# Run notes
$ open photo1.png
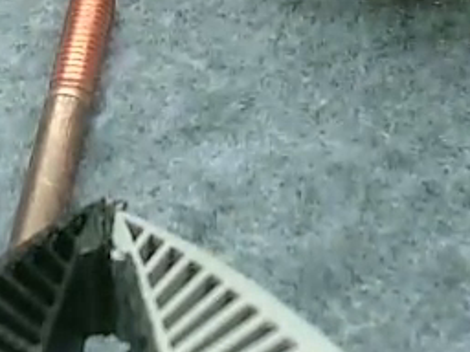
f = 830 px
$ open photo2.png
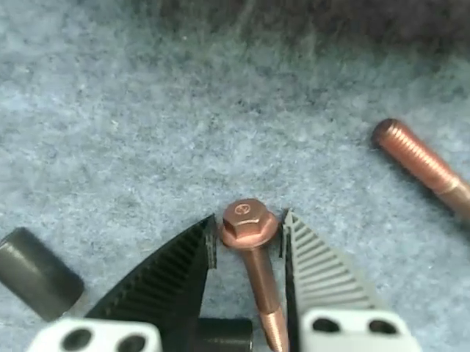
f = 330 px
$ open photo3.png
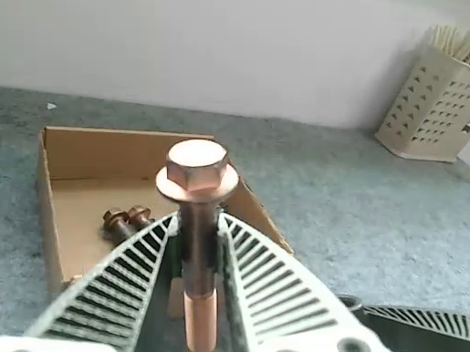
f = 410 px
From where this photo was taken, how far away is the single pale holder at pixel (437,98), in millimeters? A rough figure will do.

589 mm

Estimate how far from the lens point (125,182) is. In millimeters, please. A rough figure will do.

365 mm

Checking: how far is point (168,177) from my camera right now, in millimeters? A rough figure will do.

111 mm

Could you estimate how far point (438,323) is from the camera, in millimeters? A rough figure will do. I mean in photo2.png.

142 mm

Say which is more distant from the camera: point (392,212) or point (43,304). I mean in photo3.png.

point (392,212)

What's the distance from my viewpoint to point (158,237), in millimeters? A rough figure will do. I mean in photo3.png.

120 mm

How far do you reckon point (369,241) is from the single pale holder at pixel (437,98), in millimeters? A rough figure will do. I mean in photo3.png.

276 mm

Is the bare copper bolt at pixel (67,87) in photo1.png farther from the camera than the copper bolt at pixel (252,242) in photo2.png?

yes

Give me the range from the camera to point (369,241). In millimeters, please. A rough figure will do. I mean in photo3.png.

432 mm

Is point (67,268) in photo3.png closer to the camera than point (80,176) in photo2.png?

no

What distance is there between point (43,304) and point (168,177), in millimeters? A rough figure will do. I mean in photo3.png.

189 mm

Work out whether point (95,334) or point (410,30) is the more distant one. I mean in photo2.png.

point (410,30)

